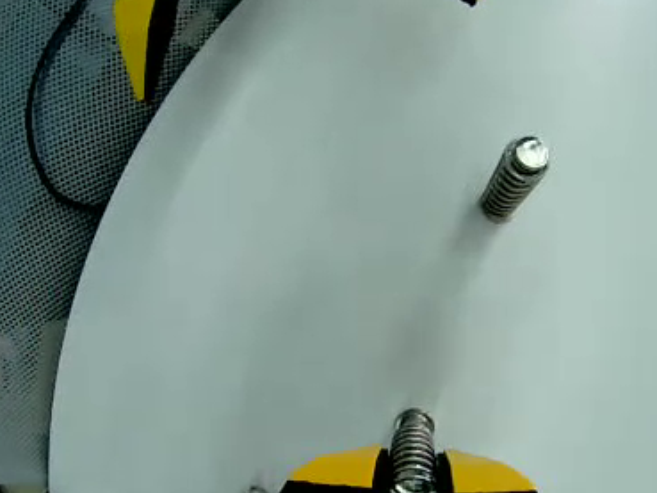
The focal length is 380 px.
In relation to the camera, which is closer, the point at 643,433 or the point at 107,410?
the point at 643,433

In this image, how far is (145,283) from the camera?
192 millimetres

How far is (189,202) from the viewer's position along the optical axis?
19.4cm

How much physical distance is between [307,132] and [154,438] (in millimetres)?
184

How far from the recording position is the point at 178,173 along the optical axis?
0.200 meters

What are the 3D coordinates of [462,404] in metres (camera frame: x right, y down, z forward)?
(0.055, 0.068, 0.144)

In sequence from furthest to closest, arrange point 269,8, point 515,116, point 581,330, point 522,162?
point 269,8 → point 515,116 → point 581,330 → point 522,162

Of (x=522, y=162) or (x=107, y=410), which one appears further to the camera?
(x=107, y=410)

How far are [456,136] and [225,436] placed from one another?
0.185m

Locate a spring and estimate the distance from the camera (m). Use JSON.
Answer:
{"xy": [413, 460], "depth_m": 0.093}

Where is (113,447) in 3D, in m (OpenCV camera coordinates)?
(-0.140, 0.117, 0.182)

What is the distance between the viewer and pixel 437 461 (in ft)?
0.309

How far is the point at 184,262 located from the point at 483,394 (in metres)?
0.158

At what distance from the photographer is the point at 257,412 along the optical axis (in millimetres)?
165

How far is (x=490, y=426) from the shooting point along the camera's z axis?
139 millimetres

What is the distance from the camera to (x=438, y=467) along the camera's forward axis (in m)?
0.091

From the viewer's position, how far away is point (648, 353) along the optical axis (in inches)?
4.94

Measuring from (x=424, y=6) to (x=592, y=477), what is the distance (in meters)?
0.274
